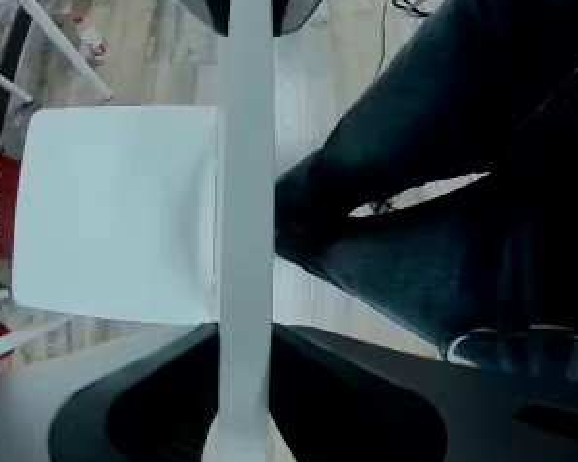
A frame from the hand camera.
**Find the distance between the spot at (333, 111) and the camera.**
The spot at (333, 111) sits about 98.1 cm away.

**distance from camera to the thin white panel seen at (244, 165)?**
9.7 cm.

**I need to know if the spot at (321, 28) is closer than 150 cm to the camera.**
Yes.

**does the camera sit more than 70 cm from the spot at (308, 62)**
Yes.

**How distant is the spot at (333, 111) from the spot at (190, 22)?**
That's roughly 64.1 cm.

